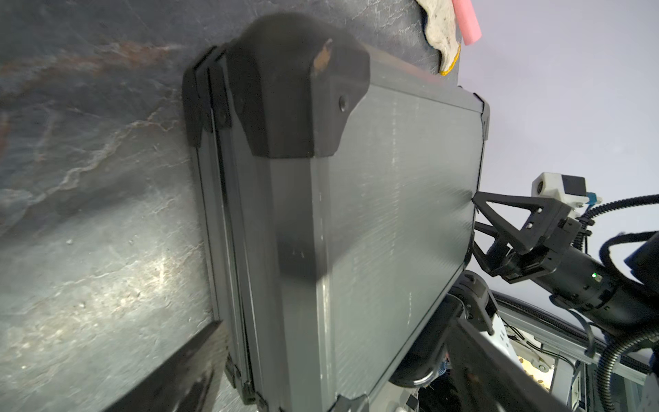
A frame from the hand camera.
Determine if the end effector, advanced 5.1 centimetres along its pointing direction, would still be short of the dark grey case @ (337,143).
no
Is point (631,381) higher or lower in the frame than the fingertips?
lower
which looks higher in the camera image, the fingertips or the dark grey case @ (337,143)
the dark grey case @ (337,143)
